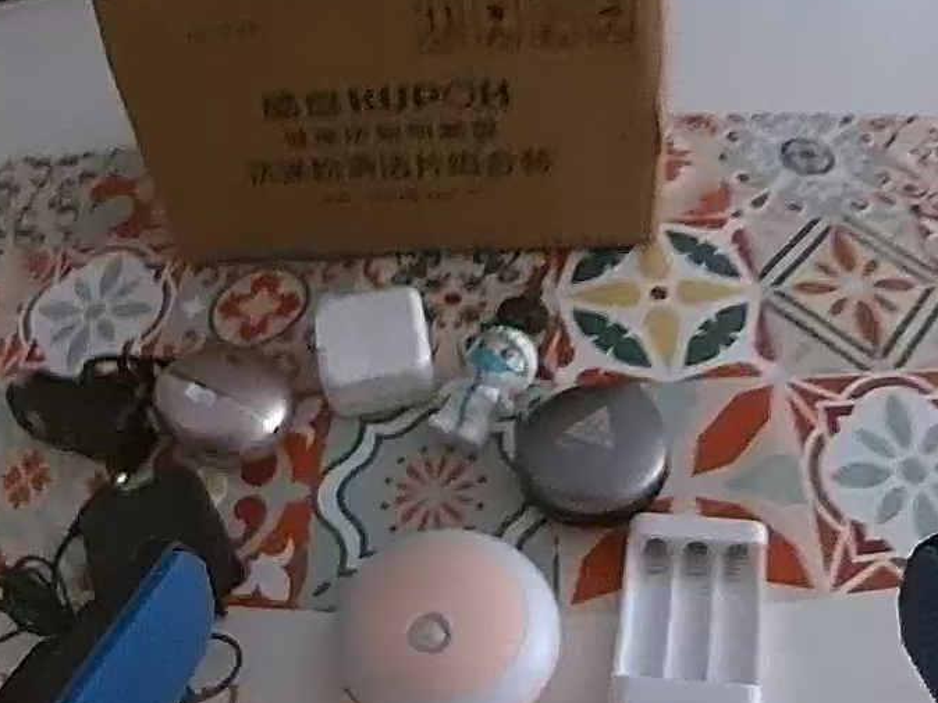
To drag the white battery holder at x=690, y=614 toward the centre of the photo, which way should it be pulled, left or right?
left
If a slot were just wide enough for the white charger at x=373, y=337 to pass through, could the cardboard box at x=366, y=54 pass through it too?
no
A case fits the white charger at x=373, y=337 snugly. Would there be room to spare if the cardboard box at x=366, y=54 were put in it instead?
no
